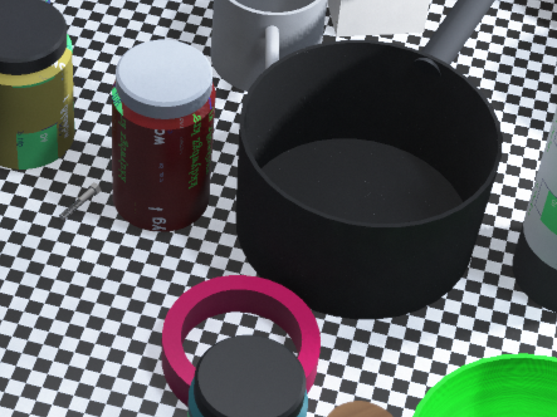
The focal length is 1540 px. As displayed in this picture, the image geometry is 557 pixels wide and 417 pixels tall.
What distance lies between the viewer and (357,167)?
1099 millimetres

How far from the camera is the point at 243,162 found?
989 millimetres

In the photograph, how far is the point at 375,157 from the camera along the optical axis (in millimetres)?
1107

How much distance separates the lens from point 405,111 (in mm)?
1088

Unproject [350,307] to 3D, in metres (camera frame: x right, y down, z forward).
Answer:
(0.046, 0.064, 1.004)

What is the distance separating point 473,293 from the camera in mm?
1036

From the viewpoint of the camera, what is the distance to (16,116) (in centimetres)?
103.2

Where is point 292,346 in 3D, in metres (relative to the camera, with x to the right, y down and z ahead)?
(0.009, 0.089, 0.995)

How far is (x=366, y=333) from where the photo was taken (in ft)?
3.30

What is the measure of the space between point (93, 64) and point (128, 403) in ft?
1.01

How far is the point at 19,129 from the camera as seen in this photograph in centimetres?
104.2

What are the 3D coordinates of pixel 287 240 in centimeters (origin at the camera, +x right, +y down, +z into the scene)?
(0.6, 2.0, 97.9)

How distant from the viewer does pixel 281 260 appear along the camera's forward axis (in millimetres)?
998
